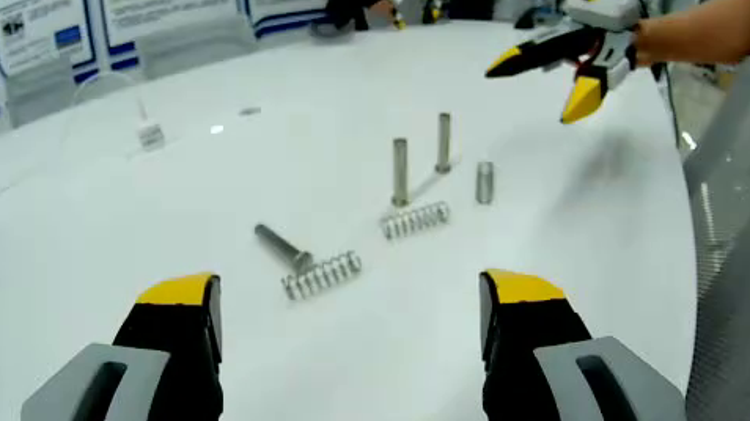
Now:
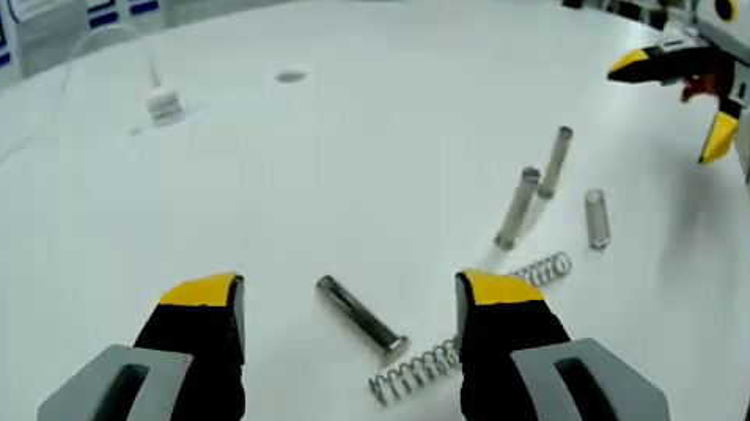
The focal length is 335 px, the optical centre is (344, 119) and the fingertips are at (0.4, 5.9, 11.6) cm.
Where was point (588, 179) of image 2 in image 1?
[487, 158]
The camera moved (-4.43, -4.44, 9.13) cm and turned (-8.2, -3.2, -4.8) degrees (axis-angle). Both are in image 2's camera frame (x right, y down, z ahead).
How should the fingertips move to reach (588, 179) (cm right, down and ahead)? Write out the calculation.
Same point in image 1: (487, 158)
Lens distortion: too large to triangulate
Depth by eye ≈ 22.9 cm
Right of the camera ≈ 21.1 cm
Down from the camera ≈ 5.2 cm
Offset = (right, down, depth) - fingertips = (21.1, 5.2, 22.9) - (0.4, 5.9, 11.6) = (20.7, -0.7, 11.3) cm
Between the fingers? no
